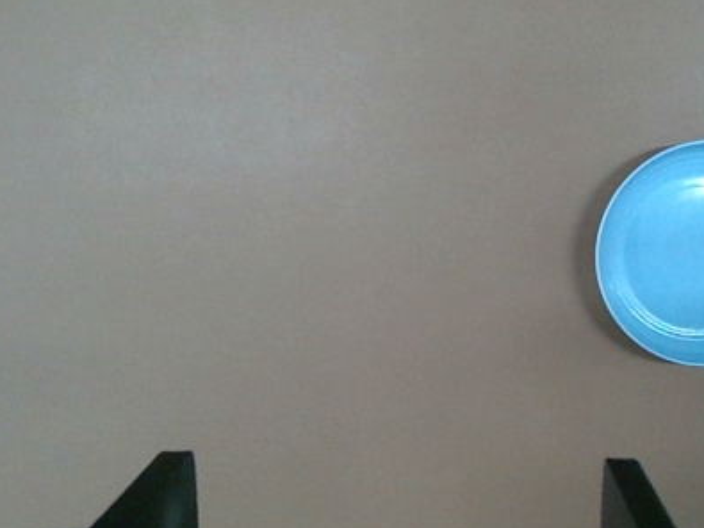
**Question:** nearer the camera? the surface at [597, 40] or the surface at [43, 259]
**Answer:** The surface at [597, 40]

**Question:** Tell me the distance from the viewpoint to the surface at [56, 298]. Measure in cm. No need to be exact. Spell it out.
**Answer:** Sixty-eight centimetres

**Question:** What is the depth value of the surface at [212, 277]? Measure in cm. No need to be exact. Spell it out.
**Answer:** Sixty-six centimetres

**Question:** What's the distance to the surface at [221, 116] from the camera position? Measure in cm. No need to be exact. Spell it out.
**Answer:** Sixty-three centimetres

